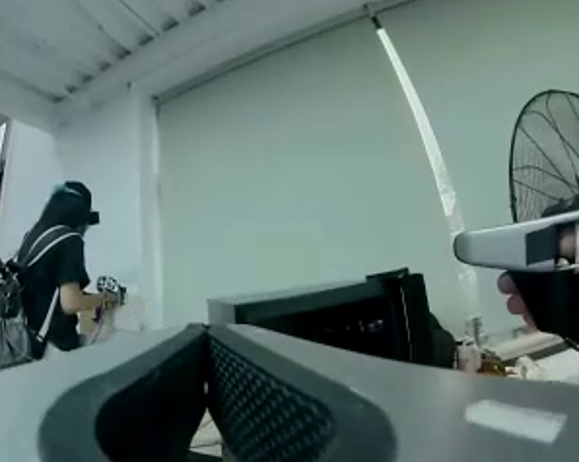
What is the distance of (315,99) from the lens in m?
1.723

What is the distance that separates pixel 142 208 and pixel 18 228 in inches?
65.22

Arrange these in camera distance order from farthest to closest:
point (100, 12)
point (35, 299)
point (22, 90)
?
1. point (22, 90)
2. point (100, 12)
3. point (35, 299)

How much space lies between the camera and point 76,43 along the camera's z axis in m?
1.482

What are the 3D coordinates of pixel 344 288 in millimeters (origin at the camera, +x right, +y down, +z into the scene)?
(115, 118, 631)

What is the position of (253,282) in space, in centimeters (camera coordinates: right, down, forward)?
(-20.1, 30.3, 172.5)

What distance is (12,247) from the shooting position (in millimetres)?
2069

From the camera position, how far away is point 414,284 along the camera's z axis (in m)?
0.645

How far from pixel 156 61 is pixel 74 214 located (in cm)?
137.8

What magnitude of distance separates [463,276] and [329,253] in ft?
2.301

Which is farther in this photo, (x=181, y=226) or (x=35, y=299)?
(x=181, y=226)

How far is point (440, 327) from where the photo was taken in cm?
144.5

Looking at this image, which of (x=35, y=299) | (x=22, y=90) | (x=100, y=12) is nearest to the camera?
(x=35, y=299)

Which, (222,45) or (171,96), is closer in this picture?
(222,45)

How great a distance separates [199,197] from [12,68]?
1931 mm

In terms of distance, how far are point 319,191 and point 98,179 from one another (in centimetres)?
160.4

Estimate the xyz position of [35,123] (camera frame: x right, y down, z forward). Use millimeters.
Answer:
(-2229, -928, 1850)

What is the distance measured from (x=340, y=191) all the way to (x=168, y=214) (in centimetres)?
113.9

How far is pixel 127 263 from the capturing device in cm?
170.7

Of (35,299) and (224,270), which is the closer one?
(35,299)

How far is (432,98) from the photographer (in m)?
1.564

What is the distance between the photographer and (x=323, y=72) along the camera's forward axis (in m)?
1.724

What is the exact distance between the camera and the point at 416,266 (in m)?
1.562
